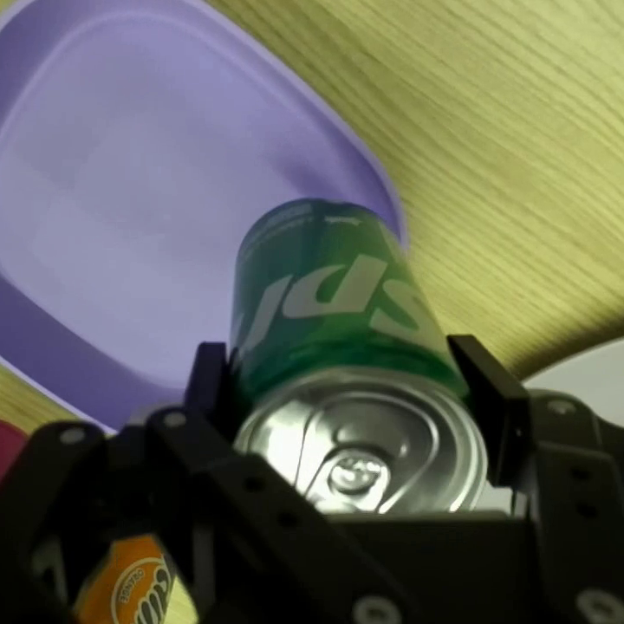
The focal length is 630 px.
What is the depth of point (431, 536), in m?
0.09
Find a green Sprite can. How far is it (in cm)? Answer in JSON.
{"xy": [349, 384], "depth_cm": 12.5}
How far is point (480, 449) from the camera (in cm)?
13.0
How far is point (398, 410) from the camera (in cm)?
12.7
